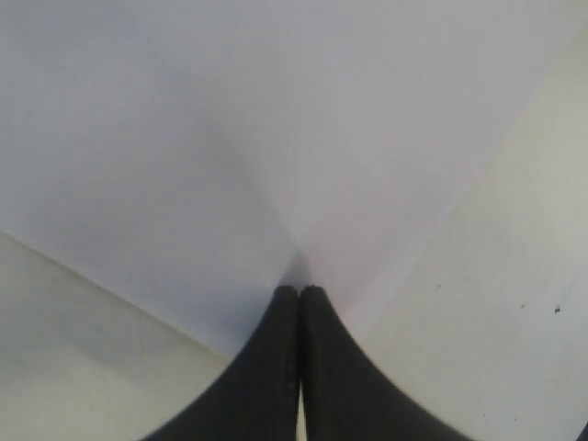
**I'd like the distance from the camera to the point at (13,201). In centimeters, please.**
about 8.9 cm

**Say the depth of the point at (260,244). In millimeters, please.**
about 114 mm

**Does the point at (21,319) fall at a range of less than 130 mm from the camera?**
yes

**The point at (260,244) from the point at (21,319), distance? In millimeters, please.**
about 53 mm

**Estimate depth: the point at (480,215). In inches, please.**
about 5.9 in

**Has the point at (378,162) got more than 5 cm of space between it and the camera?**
yes

